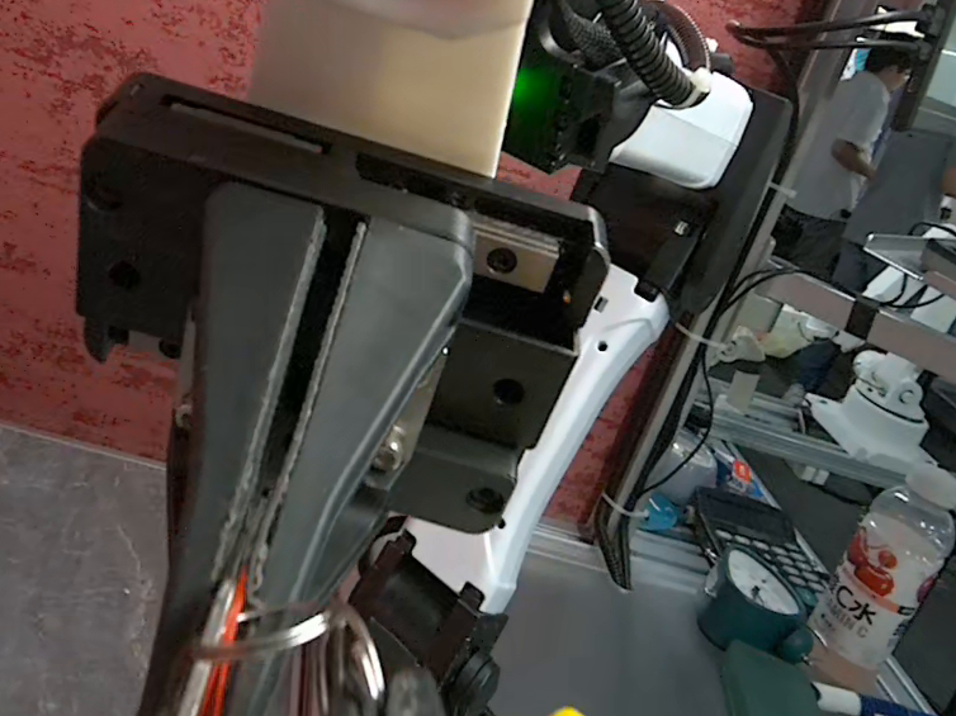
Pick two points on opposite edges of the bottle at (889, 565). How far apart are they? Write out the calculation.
Actual size ≈ 20.1 cm
Edges: (828, 682), (940, 469)
Apparent size = √((940 − 828)² + (682 − 469)²) = 241 px
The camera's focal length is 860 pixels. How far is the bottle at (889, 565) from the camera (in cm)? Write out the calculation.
Depth = focal length × actual size ÷ apparent size = 860 × 20.1 ÷ 241 = 71.7 cm
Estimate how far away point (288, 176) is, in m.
0.155
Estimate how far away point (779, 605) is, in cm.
75.4
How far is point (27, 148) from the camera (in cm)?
73.0
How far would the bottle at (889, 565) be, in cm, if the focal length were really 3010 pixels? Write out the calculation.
Depth = focal length × actual size ÷ apparent size = 3010 × 20.1 ÷ 241 = 251.0 cm
